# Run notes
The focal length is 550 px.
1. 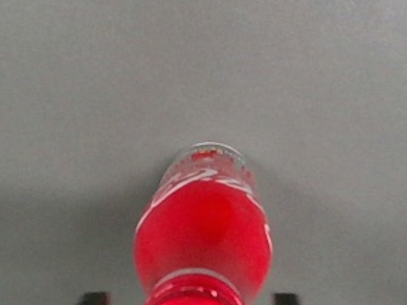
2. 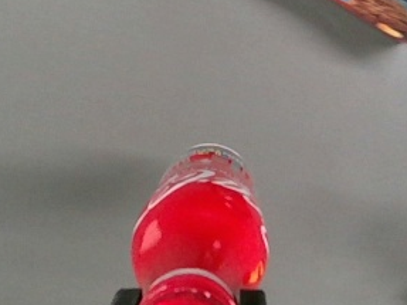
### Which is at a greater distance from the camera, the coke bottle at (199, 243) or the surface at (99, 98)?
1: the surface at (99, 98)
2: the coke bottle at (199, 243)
1

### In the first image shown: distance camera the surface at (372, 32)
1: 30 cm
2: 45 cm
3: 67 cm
1

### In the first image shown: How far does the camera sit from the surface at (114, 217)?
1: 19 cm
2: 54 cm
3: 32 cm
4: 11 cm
3

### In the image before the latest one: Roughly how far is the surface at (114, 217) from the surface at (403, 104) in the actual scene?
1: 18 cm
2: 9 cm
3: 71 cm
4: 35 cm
1

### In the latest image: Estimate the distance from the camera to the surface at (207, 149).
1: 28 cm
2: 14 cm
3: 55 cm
1

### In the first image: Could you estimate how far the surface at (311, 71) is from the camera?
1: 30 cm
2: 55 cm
1

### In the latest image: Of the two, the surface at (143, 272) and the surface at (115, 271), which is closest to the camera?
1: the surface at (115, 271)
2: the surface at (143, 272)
2

